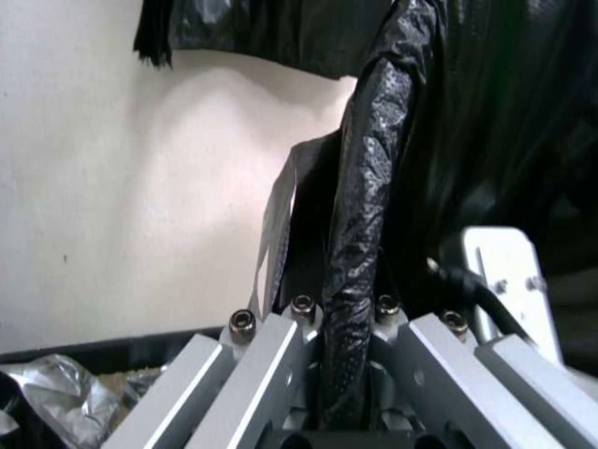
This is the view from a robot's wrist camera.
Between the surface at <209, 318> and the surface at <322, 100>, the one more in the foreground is the surface at <322, 100>.
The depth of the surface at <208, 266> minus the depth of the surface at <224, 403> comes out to forty centimetres.
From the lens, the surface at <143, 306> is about forty-seven centimetres away.
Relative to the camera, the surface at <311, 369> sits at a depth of ten centimetres.
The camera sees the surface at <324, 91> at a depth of forty-two centimetres.
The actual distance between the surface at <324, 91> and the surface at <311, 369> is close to thirty-seven centimetres.
